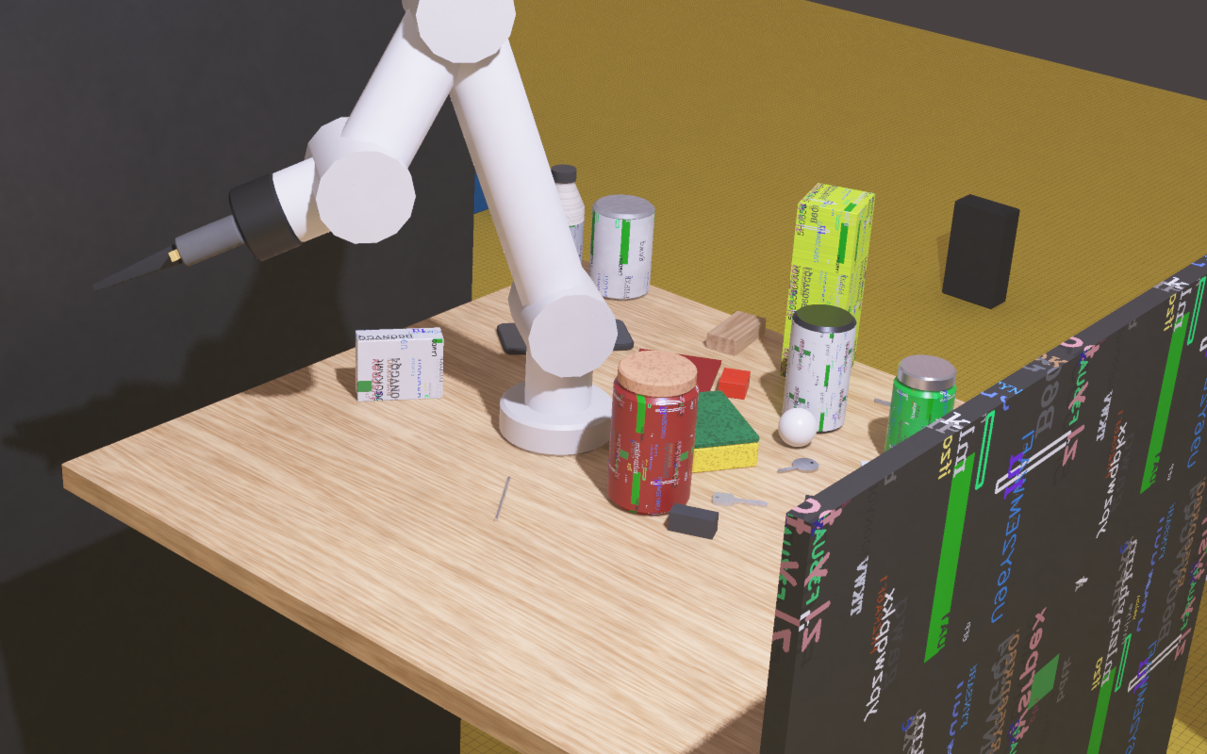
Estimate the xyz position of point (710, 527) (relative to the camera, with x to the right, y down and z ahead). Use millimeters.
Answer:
(100, 140, 1758)

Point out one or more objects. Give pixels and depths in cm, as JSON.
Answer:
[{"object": "sponge", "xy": [722, 435], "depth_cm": 188.0}]

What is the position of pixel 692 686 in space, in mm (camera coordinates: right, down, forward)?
(73, 254, 1549)

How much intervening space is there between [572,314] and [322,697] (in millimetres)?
950

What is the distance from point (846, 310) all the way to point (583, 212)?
405 millimetres

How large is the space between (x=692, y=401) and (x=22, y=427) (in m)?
0.752

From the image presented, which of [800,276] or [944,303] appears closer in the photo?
[800,276]

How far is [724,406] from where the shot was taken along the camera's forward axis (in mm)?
1938

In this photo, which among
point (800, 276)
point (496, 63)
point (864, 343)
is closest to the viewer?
point (496, 63)

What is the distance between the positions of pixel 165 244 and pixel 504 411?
46.5cm

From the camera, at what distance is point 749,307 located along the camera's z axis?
4494mm

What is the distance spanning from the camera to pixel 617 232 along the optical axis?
2212mm

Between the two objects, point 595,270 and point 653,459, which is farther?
point 595,270

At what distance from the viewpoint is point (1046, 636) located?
162.9 cm

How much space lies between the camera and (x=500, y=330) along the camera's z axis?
2140 millimetres

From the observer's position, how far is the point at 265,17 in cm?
209.9

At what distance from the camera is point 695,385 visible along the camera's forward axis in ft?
5.813

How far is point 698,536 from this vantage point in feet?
5.795
